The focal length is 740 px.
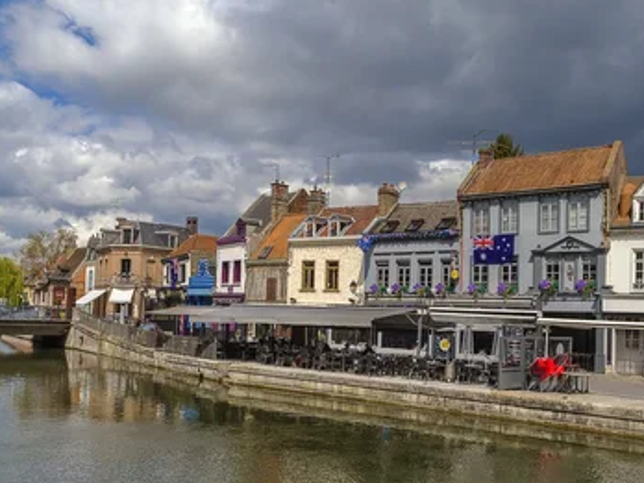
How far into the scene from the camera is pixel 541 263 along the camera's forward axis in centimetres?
2826

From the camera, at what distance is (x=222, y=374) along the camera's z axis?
1132 inches

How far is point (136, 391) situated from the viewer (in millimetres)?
28241

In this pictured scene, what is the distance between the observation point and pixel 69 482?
45.6ft

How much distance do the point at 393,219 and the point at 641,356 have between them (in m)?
13.0

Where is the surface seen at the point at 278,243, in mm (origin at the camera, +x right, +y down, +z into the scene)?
(-2311, 111, 39731)

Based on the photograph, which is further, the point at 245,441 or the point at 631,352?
the point at 631,352

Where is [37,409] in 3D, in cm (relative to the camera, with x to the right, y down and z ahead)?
(-872, 519, 2305)

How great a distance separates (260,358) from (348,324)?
624cm

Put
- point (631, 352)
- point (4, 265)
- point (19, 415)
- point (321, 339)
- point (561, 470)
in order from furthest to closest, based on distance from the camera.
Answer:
1. point (4, 265)
2. point (321, 339)
3. point (631, 352)
4. point (19, 415)
5. point (561, 470)

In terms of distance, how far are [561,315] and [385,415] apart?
30.6ft

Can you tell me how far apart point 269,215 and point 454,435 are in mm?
27056

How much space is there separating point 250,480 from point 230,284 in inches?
1122

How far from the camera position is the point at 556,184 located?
28222mm

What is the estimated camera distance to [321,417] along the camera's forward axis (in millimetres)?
21781

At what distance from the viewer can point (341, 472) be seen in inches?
589

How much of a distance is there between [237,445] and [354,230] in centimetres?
1902

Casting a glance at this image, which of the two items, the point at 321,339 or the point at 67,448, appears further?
the point at 321,339

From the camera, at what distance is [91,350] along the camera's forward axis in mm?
43459

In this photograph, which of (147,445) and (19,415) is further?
(19,415)

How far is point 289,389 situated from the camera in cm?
2585

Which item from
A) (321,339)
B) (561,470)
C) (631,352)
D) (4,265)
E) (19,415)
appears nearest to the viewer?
(561,470)

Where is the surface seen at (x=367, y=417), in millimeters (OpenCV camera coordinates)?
(1352, 5212, 21769)
